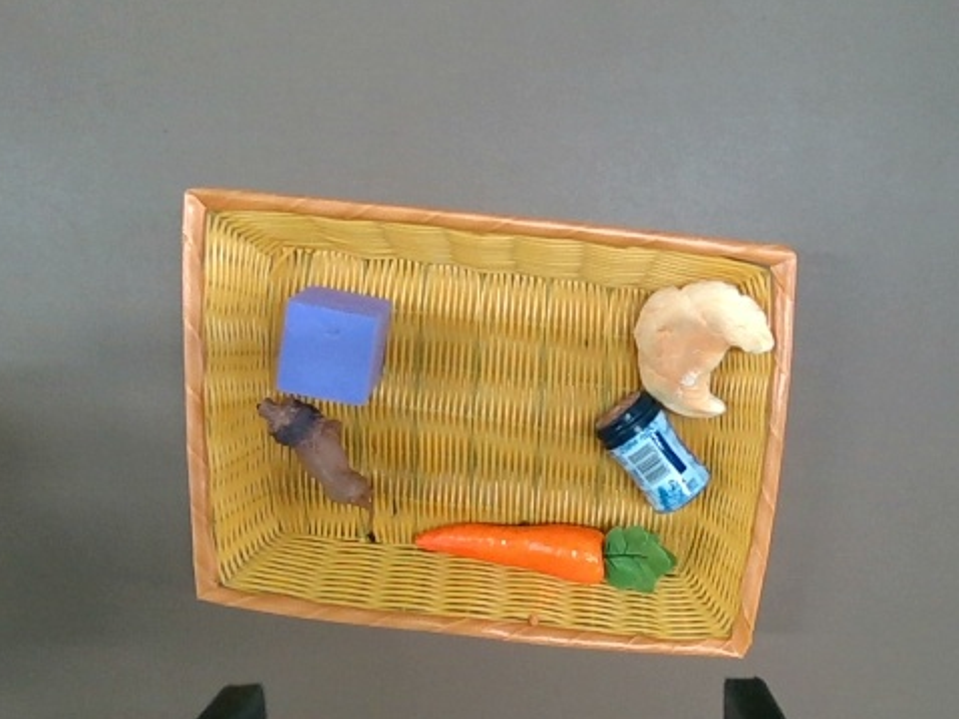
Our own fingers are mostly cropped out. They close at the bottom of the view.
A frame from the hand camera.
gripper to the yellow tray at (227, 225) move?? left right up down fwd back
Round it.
0.20 meters to the left, 0.14 meters up, 0.36 meters forward.

